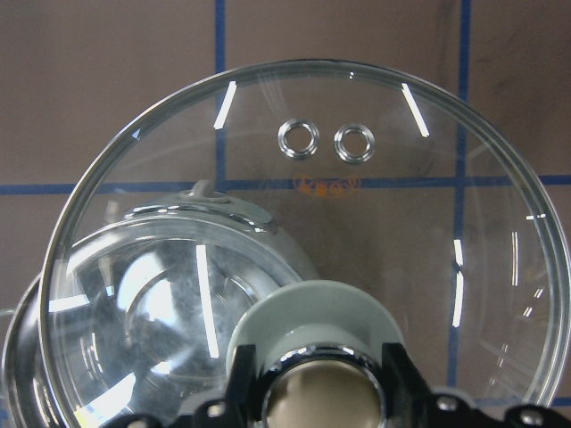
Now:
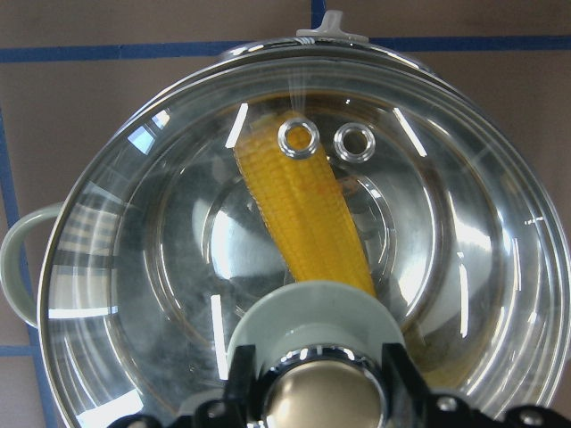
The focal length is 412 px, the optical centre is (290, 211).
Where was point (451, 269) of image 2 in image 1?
hidden
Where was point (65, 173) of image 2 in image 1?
hidden
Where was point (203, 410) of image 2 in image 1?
on the gripper
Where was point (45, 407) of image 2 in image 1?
out of view
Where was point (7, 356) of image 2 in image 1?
out of view
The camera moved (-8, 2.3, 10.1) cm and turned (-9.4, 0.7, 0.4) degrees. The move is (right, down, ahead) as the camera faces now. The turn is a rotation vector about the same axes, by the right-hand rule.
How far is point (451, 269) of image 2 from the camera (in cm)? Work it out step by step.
Same point in image 1: hidden, so can't triangulate
Estimated depth: about 25.0 cm
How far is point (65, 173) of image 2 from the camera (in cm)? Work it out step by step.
Same point in image 1: hidden, so can't triangulate
Estimated depth: about 31.5 cm
